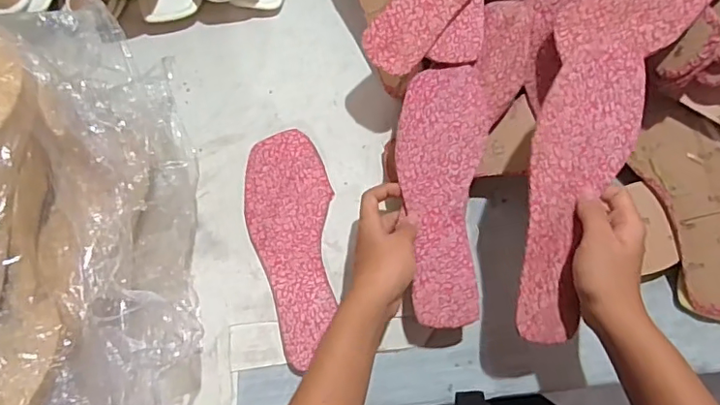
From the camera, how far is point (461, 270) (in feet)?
1.61

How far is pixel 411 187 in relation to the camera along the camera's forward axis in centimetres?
51.3

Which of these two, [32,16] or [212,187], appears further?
[212,187]

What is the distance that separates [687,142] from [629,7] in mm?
139

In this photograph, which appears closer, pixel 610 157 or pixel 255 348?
pixel 610 157

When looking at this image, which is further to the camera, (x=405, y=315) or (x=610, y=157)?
(x=405, y=315)

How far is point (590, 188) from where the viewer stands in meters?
0.44

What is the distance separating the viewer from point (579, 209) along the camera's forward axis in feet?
1.42

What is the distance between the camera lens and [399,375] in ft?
1.70

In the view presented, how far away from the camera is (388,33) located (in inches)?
20.05

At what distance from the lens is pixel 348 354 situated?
406 mm

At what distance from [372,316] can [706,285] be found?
0.33m

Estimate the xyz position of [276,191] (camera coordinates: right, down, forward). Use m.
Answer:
(-0.087, -0.012, 0.567)

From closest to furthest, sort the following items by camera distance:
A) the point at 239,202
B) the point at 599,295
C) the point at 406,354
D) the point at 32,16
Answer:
the point at 599,295
the point at 32,16
the point at 406,354
the point at 239,202

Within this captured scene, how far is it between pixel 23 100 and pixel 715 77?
1.780 ft

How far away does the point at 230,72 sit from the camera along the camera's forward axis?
2.036 feet

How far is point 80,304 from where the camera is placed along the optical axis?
1.244 feet

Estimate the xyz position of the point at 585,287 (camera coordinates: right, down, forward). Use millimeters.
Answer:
(168, 63, 406)

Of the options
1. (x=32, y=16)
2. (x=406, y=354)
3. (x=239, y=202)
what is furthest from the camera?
(x=239, y=202)

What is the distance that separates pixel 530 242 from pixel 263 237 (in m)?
0.26

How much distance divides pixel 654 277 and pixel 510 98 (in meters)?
0.23

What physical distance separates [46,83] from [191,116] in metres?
0.21

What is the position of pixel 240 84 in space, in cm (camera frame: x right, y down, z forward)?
(-13.5, -13.3, 61.5)
